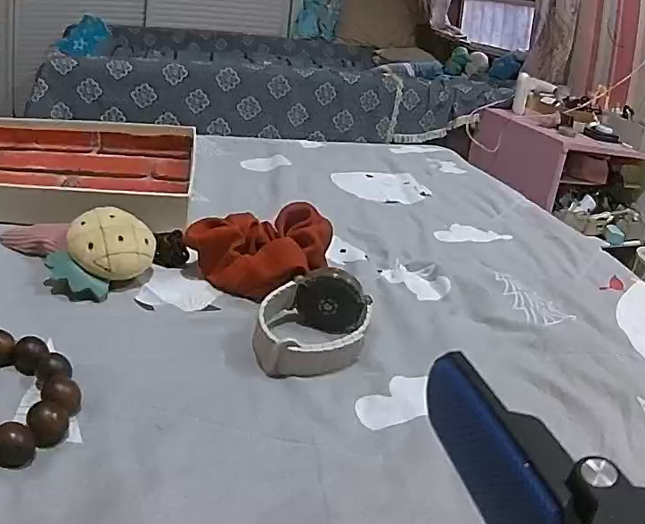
[INFO] depth diff the watch at pixel 312,324 - the spot at 385,456 (inches): 3.9
[INFO] Euclidean the spot at 175,105–the watch at pixel 312,324 (inches): 61.5
[INFO] distance from the orange scrunchie at pixel 257,248 to the plush clip at pixel 108,248 (inches): 4.1
[INFO] the plush clip at pixel 108,248 distance from viewpoint (inches): 13.2
[INFO] the pink shelf at pixel 597,164 depth value (inches): 77.3
